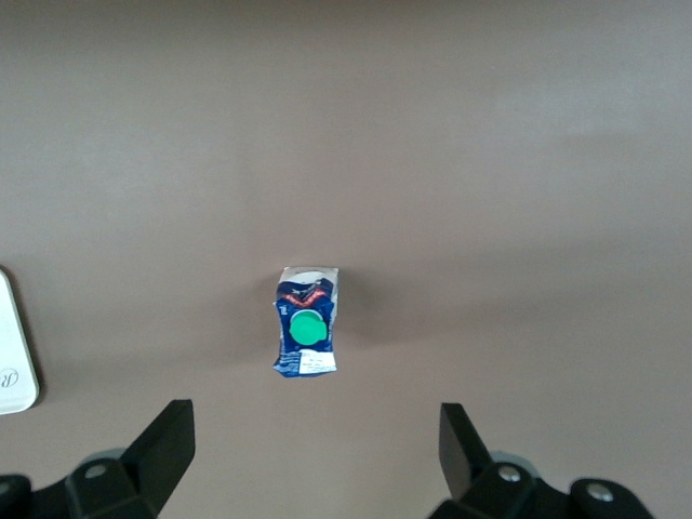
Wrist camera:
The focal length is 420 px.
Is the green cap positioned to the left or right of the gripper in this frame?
Left.
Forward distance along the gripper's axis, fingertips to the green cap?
23.9 cm.
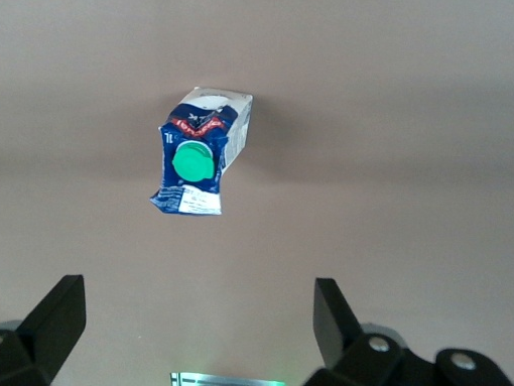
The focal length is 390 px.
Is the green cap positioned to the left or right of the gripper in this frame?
Left.
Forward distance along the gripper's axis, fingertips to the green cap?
16.3 cm.
